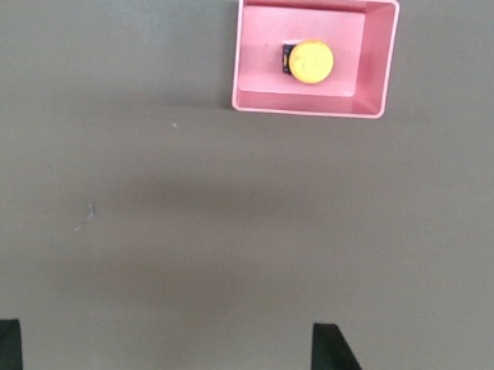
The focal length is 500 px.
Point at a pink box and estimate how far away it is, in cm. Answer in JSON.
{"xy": [356, 26], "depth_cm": 51.4}
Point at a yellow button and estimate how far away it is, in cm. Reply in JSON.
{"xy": [310, 58], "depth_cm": 44.1}
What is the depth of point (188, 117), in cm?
53.9
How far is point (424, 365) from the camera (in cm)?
62.2
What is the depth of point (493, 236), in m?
0.575
